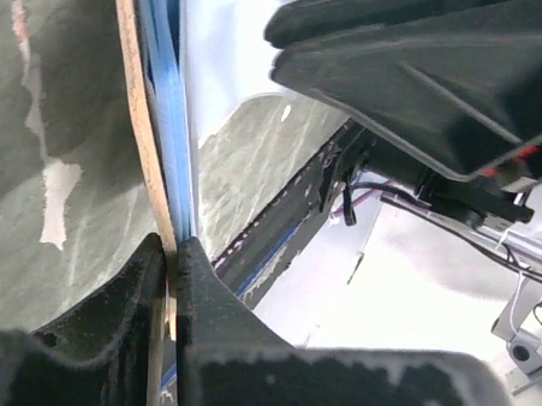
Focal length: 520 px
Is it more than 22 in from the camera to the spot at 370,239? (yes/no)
yes
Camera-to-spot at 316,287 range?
28 in
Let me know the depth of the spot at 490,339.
46 in
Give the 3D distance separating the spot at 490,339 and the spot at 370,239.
12 in
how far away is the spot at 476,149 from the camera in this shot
7 in
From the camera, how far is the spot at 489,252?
33 in
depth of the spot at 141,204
8 in
